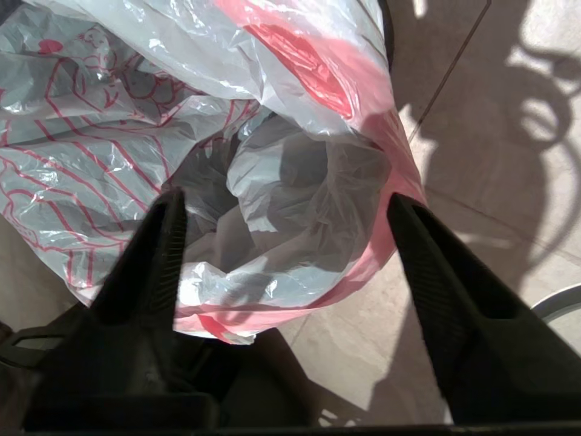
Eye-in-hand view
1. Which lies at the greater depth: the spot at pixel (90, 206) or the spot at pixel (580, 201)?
The spot at pixel (580, 201)
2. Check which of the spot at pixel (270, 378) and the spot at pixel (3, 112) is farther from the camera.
The spot at pixel (270, 378)
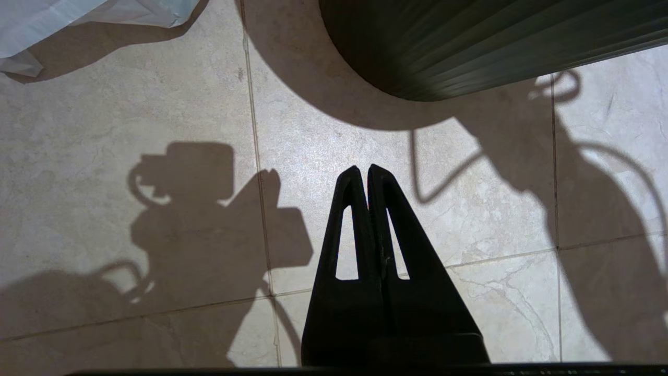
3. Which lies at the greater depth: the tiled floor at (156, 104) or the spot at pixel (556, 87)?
The spot at pixel (556, 87)
